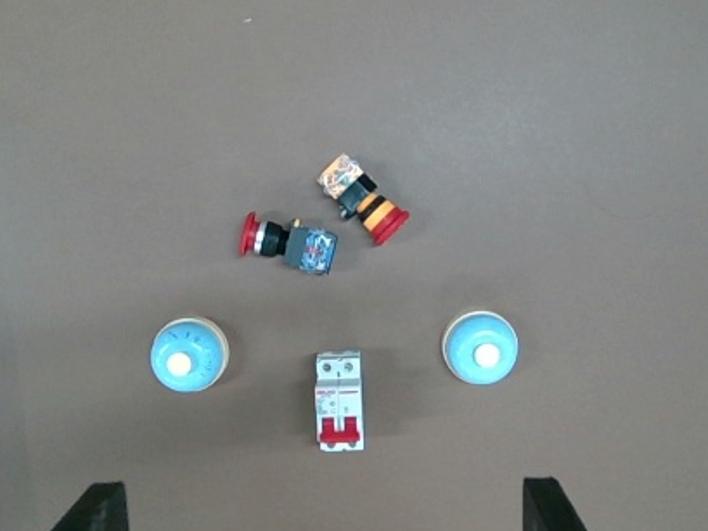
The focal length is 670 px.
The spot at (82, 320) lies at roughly 0.589 m from the camera.
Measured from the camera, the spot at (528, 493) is 0.140 m away.
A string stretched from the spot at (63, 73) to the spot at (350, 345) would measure 0.339 m.
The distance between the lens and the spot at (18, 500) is 0.604 m.
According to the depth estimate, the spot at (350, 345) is 0.586 m from the camera.
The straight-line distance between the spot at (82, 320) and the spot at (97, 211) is 0.096 m.
